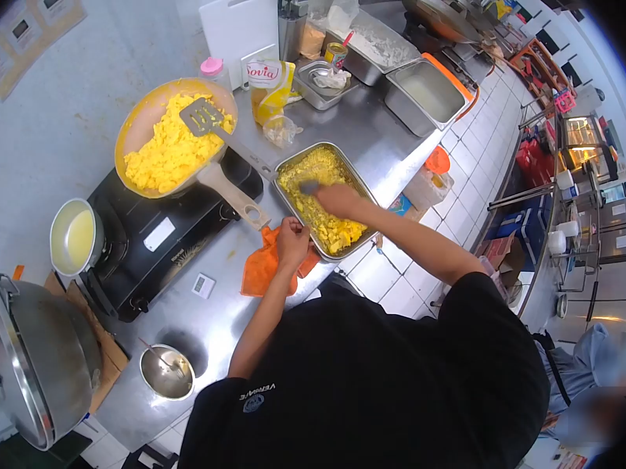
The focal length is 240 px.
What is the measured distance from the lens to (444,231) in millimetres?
1724

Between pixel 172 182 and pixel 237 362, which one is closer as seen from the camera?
pixel 237 362

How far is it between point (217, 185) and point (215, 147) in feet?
0.399

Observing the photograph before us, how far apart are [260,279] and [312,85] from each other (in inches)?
23.85

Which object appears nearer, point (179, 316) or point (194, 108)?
point (194, 108)

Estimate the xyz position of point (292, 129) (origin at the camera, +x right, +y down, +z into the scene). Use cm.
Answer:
(-5.7, -31.3, 66.3)

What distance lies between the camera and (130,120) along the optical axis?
1.335 feet

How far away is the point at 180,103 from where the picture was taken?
0.455 meters

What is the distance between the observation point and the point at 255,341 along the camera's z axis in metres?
0.413

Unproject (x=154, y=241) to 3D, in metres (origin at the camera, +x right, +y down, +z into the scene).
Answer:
(-0.385, 0.014, 0.494)

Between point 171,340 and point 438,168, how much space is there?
1.662m

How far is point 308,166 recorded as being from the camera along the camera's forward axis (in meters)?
0.670

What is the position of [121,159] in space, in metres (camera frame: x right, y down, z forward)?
(-0.447, -0.185, 0.413)

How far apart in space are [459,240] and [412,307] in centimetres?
72.3

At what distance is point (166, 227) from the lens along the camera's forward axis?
50.6cm

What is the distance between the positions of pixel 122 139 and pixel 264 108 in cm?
39.4

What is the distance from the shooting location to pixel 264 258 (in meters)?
0.627

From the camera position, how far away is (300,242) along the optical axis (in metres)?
0.523

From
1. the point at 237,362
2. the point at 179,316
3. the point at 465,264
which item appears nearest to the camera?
the point at 465,264

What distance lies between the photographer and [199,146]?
1.517ft

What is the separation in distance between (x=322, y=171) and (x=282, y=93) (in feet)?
0.832

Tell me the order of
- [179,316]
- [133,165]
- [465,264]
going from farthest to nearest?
1. [179,316]
2. [133,165]
3. [465,264]
